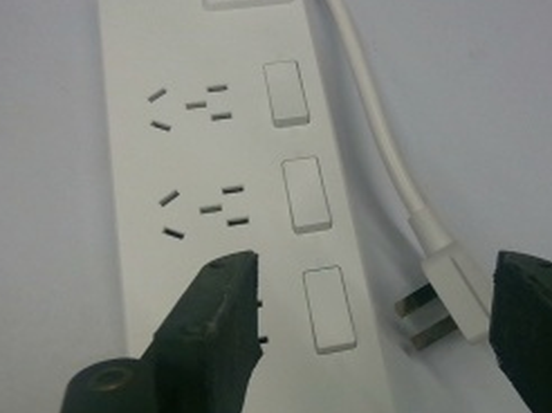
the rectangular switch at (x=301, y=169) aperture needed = 0.5 inches.
